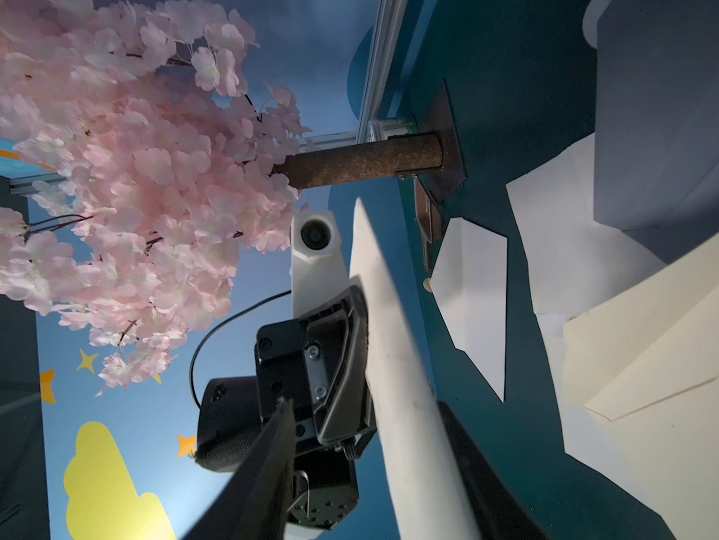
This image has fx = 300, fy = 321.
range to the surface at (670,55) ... 6 in
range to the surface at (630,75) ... 6 in
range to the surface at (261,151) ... 15 in
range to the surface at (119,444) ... 30 in
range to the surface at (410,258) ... 31 in
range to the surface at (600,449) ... 11 in
